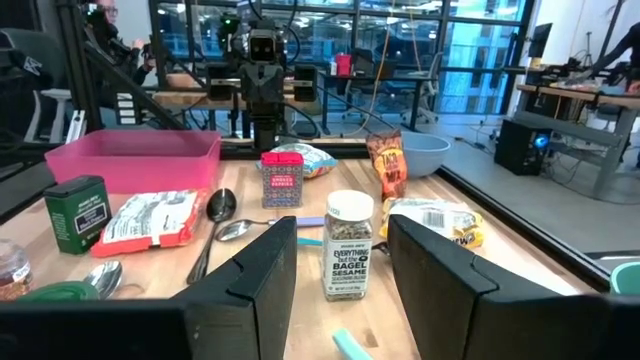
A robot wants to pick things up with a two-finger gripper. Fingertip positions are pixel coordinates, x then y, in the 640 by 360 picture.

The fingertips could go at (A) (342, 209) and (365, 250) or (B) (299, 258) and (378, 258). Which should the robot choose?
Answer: A

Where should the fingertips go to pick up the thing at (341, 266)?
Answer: [[313, 227], [380, 227]]

